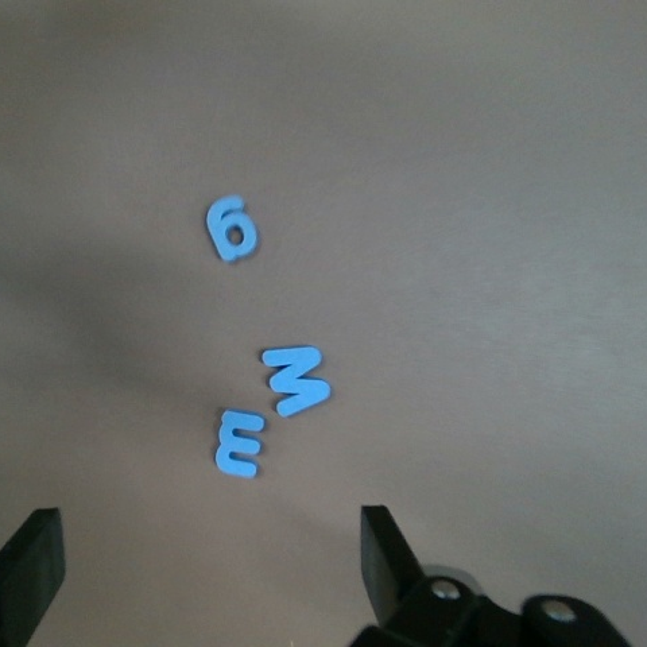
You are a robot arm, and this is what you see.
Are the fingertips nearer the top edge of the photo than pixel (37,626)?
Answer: Yes.
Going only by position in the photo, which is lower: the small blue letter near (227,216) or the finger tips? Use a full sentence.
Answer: In the photo, the finger tips appear lower than the small blue letter near (227,216).
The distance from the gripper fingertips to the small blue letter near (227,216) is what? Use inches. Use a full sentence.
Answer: The distance from the fingertips to the small blue letter near (227,216) is 6.8 in.
